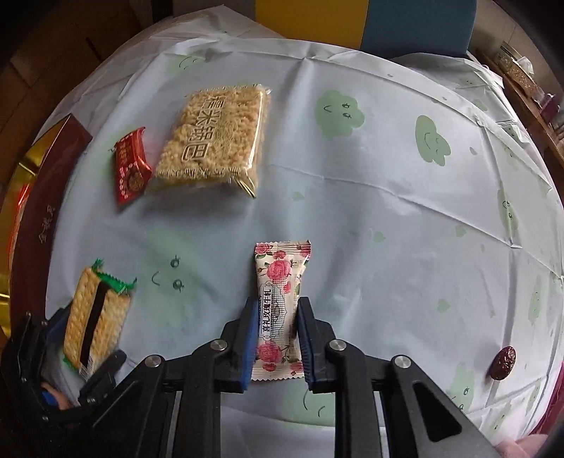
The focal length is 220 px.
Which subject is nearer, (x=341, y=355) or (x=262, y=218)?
(x=341, y=355)

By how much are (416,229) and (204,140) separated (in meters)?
0.16

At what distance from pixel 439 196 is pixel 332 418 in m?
0.18

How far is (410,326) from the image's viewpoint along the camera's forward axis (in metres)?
0.12

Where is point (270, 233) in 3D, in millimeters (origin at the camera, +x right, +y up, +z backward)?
(-4, 8, -135)

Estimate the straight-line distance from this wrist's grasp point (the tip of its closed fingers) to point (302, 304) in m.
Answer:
0.02

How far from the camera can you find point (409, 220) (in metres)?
0.13

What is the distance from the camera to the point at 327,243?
13.2cm

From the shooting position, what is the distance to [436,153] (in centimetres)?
14.8

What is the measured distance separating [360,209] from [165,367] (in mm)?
140

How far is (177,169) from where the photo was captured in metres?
0.12

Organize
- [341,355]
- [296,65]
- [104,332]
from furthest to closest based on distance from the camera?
[296,65] → [104,332] → [341,355]

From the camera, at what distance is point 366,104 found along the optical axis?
0.530ft

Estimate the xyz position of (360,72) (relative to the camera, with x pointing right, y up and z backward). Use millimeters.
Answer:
(95, 199, -175)

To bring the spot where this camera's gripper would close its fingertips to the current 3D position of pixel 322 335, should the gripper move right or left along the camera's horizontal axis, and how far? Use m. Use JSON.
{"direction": "right", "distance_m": 0.018}

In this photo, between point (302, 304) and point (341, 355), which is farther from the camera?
point (302, 304)

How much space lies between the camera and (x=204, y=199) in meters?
0.14

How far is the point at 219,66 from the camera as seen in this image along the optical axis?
0.599 ft

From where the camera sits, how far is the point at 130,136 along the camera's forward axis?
5.64 inches

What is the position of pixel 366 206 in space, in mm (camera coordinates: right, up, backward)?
(60, 27, -137)

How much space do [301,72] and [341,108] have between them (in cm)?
6.9

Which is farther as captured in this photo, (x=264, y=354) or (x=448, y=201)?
(x=448, y=201)

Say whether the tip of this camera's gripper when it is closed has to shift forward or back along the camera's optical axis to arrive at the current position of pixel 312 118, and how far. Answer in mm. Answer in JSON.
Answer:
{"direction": "forward", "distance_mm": 28}

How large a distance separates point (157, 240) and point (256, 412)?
0.435ft

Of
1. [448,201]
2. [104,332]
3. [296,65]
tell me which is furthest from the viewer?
[296,65]

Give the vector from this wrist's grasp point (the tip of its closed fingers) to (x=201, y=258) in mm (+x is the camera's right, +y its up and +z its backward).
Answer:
(-49, 29, -3)

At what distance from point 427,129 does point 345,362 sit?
0.22 metres
